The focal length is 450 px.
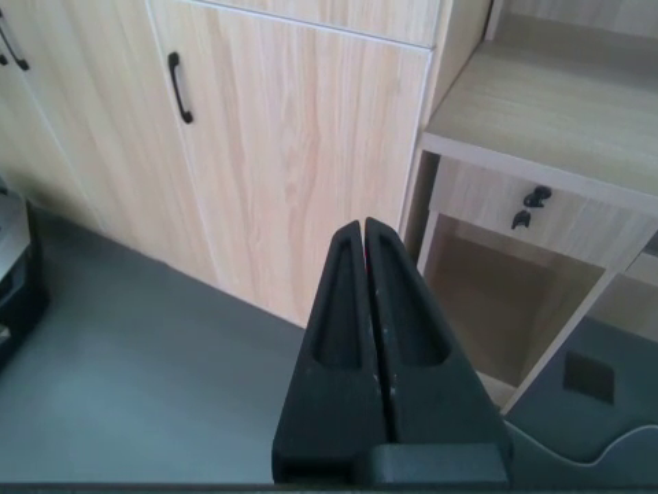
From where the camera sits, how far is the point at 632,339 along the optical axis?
1.121 m

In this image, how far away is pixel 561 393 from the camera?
3.424ft

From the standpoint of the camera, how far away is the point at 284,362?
1083 mm

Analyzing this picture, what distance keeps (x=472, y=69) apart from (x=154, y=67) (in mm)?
469

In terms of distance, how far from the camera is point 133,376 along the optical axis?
3.434ft

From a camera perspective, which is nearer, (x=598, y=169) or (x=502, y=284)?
(x=598, y=169)

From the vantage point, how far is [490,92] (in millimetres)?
659

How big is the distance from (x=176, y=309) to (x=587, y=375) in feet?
3.264

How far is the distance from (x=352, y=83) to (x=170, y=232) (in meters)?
0.618

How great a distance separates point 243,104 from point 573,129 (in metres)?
0.447

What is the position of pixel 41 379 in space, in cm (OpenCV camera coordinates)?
(-65.9, 30.5, 103.7)

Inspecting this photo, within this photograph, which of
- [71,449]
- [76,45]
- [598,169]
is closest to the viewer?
[598,169]

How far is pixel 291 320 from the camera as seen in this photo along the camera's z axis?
1.102 m

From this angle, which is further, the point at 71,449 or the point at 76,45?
the point at 71,449

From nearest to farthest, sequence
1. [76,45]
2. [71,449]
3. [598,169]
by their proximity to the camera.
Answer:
[598,169] < [76,45] < [71,449]

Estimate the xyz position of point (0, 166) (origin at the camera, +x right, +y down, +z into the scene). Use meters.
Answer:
(-0.803, -0.195, 1.115)

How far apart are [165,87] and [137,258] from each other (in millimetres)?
680

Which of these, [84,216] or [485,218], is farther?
[84,216]

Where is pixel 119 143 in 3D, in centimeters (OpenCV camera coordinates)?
(-38.6, -18.9, 84.6)

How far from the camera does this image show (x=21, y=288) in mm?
1012

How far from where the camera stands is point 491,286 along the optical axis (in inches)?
44.58

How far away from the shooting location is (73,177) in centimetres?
100.9

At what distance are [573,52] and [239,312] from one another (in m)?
0.882
